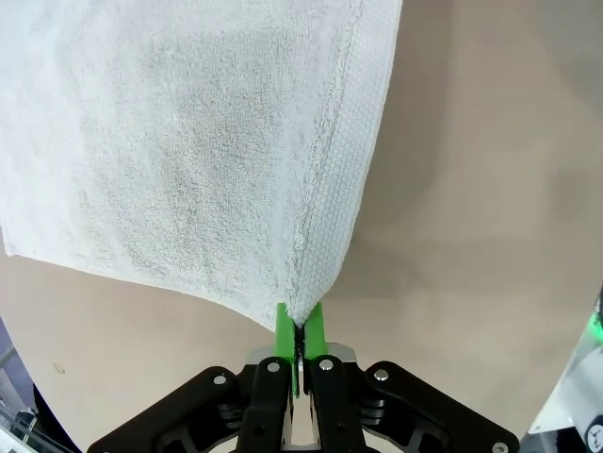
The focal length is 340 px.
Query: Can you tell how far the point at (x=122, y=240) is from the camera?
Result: 200 mm
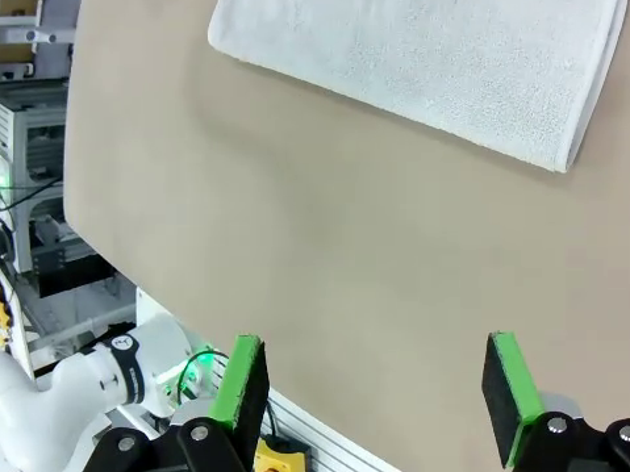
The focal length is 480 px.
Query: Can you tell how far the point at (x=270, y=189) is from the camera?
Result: 463 mm
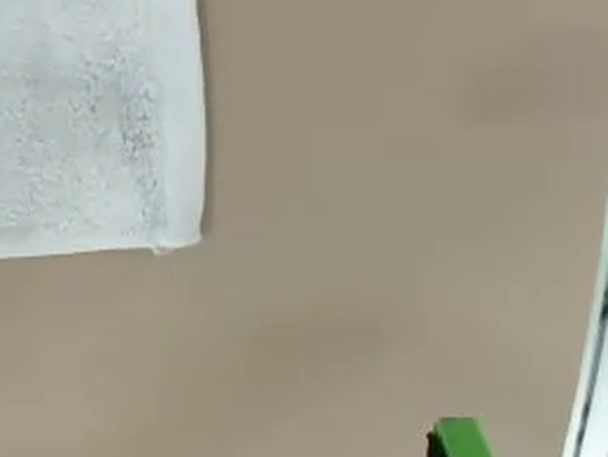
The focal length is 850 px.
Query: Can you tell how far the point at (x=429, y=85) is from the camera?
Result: 309 mm
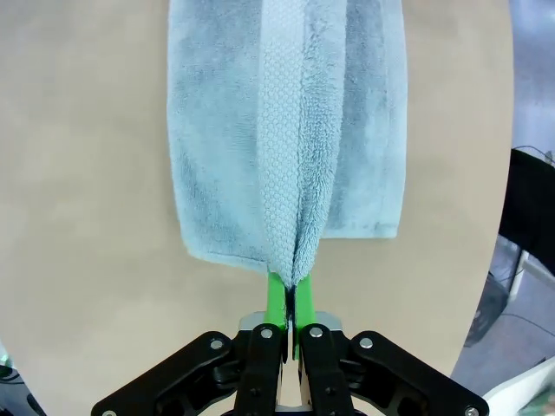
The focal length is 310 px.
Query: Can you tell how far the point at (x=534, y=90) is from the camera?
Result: 1106 mm
